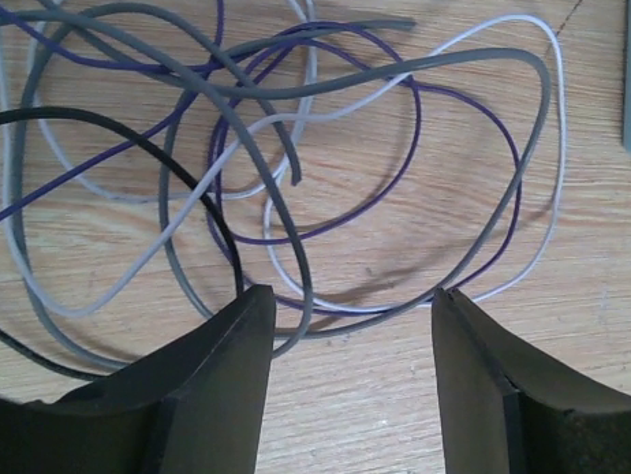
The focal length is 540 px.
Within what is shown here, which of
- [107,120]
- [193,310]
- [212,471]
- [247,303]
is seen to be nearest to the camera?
[212,471]

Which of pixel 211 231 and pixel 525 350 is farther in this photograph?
pixel 211 231

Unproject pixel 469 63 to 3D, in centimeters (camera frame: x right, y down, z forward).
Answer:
(5.5, -6.2, 18.9)

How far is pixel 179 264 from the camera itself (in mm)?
178

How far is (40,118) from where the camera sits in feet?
0.512

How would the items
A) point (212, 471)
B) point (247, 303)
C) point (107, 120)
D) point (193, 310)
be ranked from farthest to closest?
1. point (193, 310)
2. point (107, 120)
3. point (247, 303)
4. point (212, 471)

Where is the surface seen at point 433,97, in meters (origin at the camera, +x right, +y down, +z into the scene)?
(0.042, -0.050, 0.188)

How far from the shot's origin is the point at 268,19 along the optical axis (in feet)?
0.554

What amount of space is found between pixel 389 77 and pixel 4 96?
11.6cm

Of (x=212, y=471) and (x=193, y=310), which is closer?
(x=212, y=471)

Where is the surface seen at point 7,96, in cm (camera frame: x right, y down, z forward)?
(-8.6, -3.9, 15.4)

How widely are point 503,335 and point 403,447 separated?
0.448ft

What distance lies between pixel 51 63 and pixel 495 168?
152 mm

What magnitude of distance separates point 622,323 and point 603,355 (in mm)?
17

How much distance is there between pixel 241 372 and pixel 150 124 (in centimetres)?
9.4

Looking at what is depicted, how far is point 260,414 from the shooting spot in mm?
125

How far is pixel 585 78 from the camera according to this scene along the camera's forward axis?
20.2cm

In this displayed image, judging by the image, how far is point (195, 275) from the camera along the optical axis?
0.182 m

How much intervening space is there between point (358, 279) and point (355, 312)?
1.2cm

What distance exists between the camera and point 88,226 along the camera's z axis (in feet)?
0.557

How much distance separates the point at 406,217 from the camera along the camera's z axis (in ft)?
0.644

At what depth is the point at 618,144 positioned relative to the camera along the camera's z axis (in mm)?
212

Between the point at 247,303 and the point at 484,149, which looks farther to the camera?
the point at 484,149
